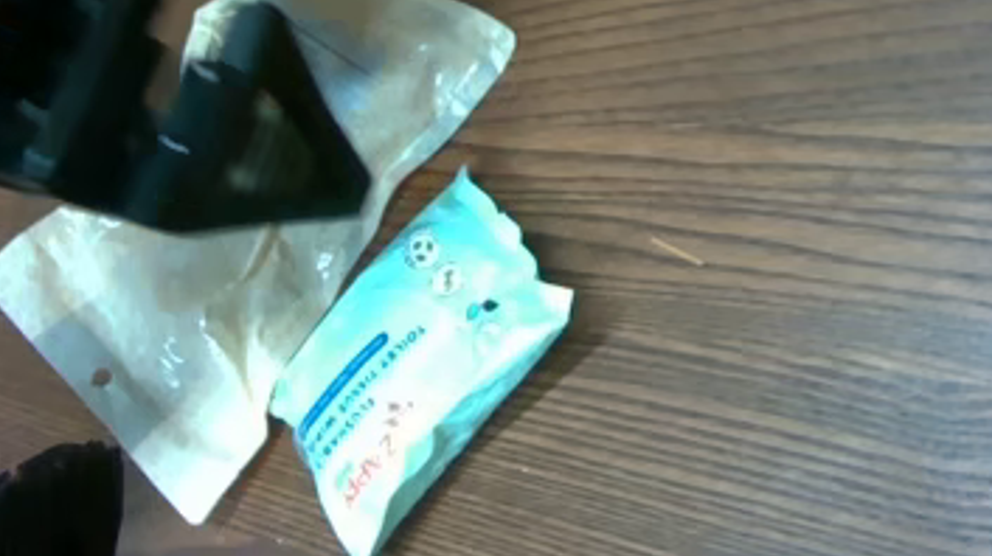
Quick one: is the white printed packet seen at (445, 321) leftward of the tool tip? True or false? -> True.
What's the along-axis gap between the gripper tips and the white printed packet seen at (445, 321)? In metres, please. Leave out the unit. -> 0.178
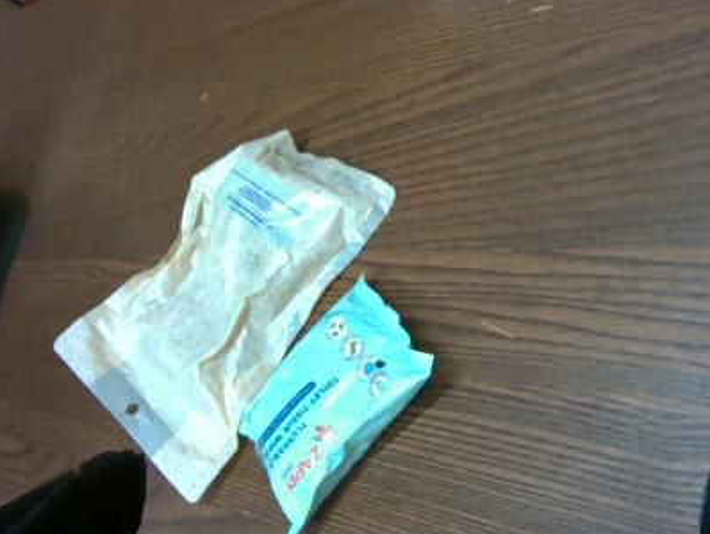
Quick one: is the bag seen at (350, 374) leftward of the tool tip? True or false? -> True.
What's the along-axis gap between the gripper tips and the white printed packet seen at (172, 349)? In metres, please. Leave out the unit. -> 0.254
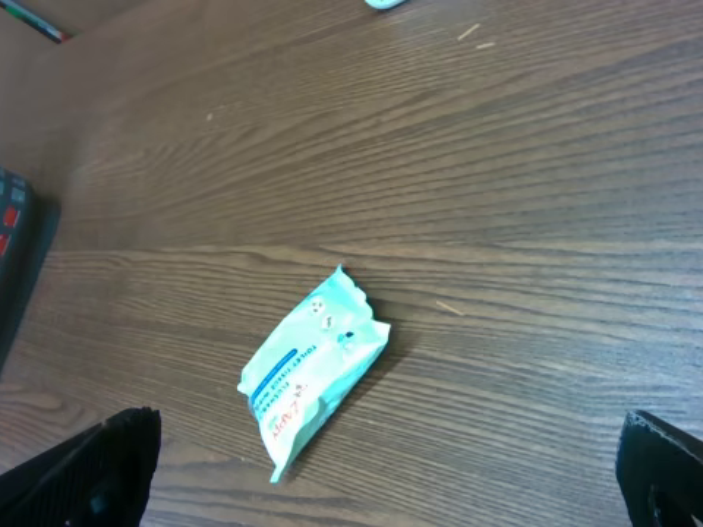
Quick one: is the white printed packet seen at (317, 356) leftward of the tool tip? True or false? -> True.
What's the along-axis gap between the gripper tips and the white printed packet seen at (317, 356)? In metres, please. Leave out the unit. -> 0.176
